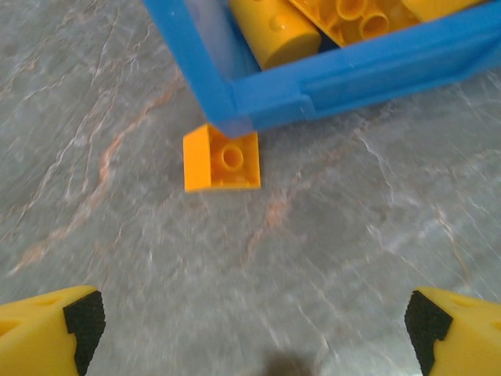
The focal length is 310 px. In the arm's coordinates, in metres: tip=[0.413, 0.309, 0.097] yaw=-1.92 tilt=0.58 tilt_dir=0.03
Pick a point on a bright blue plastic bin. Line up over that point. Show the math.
Bright blue plastic bin: at (244, 99)
Where the gripper would land: (287, 260)
Gap right in the image ~ -0.009 m
Gap up in the image ~ 0.070 m
Image right, in the arm's axes = (cos(yaw), sin(yaw)) = (cos(-1.92), sin(-1.92)) = (-0.342, -0.940)
Image up, in the arm's axes = (-sin(yaw), cos(yaw)) = (0.940, -0.342)
Move = gap right * image right + gap up * image up = -0.009 * (-0.342, -0.940) + 0.070 * (0.940, -0.342) = (0.069, -0.015) m
New position = tip + move = (0.413, 0.309) + (0.069, -0.015) = (0.482, 0.294) m
Distance to move = sqrt(0.069**2 + (-0.015)**2) = 0.071 m
Lined up already (within 0.02 m)? 0.071 >= 0.02, so no
